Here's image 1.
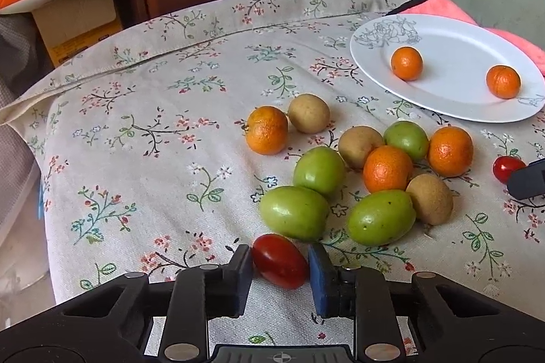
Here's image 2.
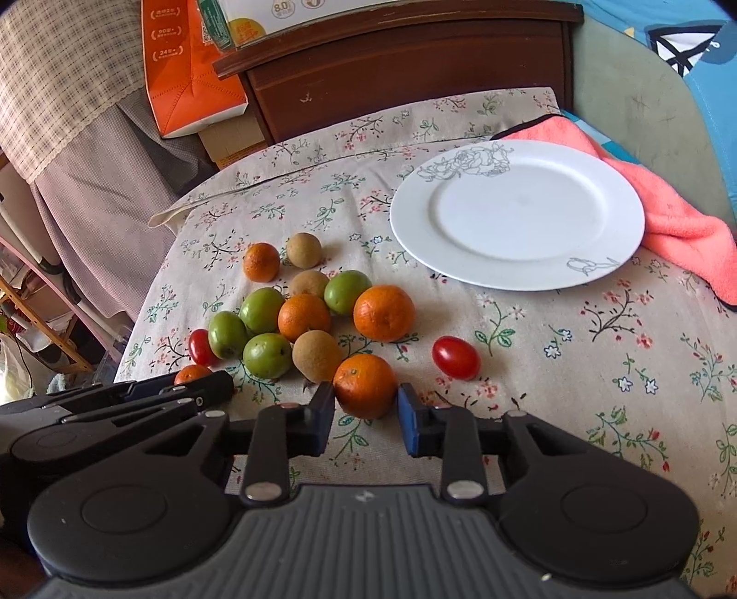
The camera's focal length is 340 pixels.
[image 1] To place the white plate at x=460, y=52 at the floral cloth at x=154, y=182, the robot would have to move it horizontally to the left in the image.
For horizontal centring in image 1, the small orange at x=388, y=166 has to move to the left.
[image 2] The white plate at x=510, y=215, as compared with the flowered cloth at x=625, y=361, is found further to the left in the image.
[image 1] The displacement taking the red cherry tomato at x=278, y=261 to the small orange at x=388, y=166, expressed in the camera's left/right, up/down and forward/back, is 6cm right, 4cm up and 4cm forward.
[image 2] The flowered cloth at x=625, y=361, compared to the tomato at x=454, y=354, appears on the right side in the image.
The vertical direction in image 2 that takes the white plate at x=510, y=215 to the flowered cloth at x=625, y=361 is down.
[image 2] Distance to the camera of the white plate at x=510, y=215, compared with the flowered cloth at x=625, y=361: farther.
